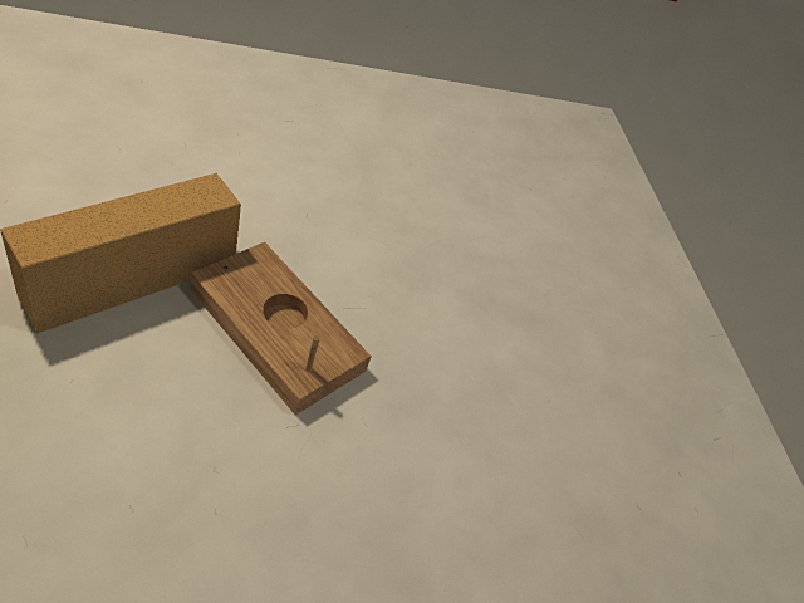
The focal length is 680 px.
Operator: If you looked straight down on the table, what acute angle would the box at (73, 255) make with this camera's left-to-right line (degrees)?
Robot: roughly 38°
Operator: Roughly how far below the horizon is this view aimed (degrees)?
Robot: roughly 47°
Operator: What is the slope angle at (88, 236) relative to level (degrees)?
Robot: roughly 0°
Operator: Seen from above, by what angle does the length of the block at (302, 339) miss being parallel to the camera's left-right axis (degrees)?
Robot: roughly 47°
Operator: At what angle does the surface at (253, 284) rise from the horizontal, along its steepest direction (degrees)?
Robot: roughly 0°
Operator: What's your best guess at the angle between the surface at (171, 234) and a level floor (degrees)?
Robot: roughly 90°
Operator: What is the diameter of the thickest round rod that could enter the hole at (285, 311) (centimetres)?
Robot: roughly 4 centimetres
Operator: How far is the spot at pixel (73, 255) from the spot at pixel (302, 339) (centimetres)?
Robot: roughly 17 centimetres
